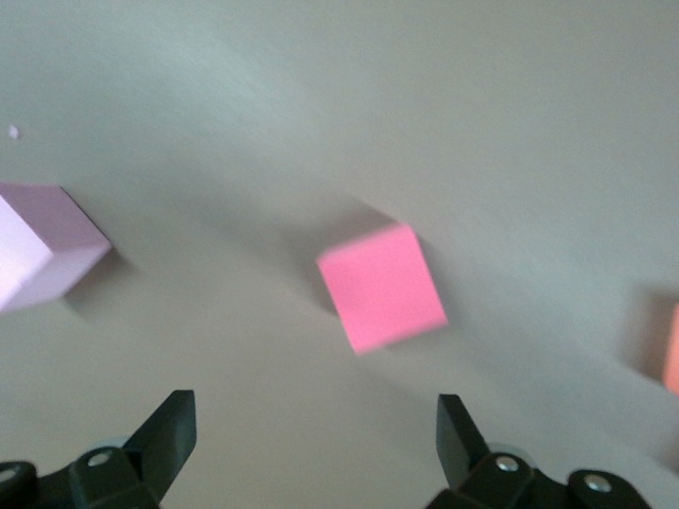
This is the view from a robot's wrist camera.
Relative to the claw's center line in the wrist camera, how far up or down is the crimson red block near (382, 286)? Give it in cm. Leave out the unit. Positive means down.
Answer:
-3.8
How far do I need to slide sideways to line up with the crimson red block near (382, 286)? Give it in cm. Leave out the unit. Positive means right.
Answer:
3.4
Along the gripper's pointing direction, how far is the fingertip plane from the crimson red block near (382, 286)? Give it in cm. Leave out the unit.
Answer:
8.8
